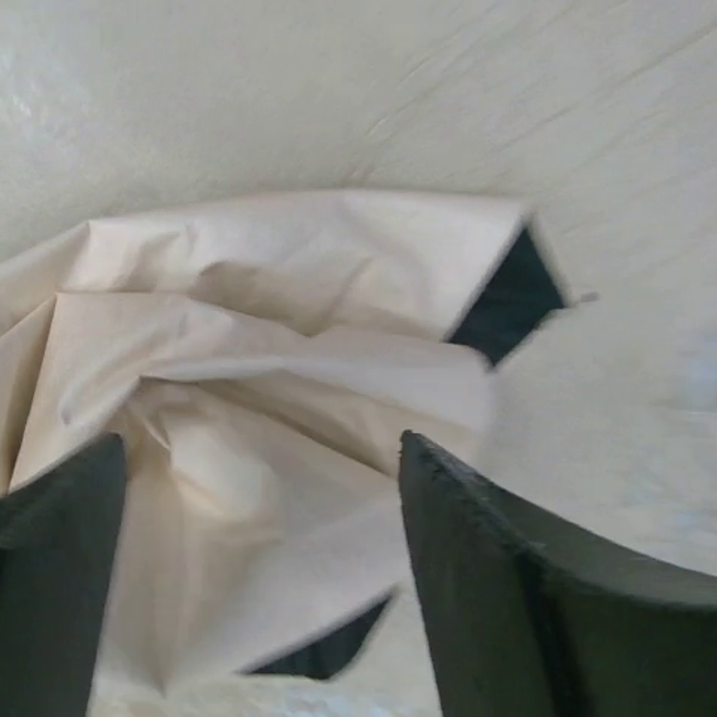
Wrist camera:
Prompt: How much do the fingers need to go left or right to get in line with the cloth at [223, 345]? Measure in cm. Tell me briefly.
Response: Approximately 1.2 centimetres to the left.

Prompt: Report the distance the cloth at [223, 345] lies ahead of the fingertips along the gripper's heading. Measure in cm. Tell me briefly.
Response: Around 5.9 centimetres to go.

